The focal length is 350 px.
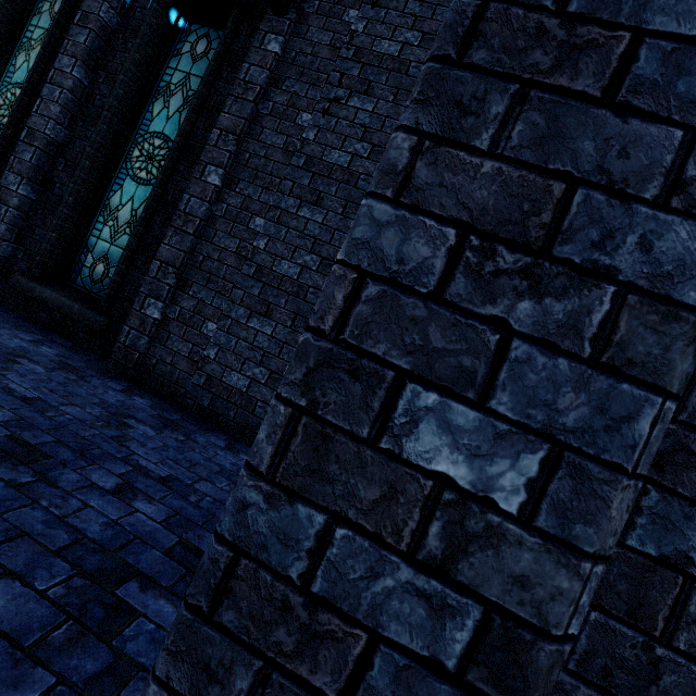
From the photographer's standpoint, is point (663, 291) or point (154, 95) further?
point (154, 95)

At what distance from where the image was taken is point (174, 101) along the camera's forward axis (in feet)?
17.9

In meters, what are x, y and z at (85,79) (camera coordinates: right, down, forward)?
(-4.04, -4.12, 5.35)

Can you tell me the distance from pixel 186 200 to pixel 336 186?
204cm

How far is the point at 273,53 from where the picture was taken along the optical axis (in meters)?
4.64

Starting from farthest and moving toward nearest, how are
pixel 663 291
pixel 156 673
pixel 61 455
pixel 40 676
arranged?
1. pixel 61 455
2. pixel 40 676
3. pixel 156 673
4. pixel 663 291

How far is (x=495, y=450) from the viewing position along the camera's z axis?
77 centimetres

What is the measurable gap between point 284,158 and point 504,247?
454 cm

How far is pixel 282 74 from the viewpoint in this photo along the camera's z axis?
4.67 metres

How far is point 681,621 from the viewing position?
923 mm

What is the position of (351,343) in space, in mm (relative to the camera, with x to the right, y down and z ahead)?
(9, -12, 843)

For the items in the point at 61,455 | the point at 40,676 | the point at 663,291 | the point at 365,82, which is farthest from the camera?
the point at 365,82

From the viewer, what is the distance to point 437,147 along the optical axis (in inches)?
33.4

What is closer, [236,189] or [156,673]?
[156,673]

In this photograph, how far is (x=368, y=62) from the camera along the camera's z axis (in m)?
4.47

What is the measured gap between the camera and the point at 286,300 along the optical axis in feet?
14.4

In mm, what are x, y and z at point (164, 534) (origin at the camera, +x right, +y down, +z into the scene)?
(-1157, 1178, 2197)

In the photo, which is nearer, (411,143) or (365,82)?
(411,143)

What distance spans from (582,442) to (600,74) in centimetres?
83

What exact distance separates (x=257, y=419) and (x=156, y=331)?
1.85m

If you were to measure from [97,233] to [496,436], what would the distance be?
6670 millimetres

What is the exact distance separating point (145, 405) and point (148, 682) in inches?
145

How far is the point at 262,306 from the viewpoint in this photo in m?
4.43
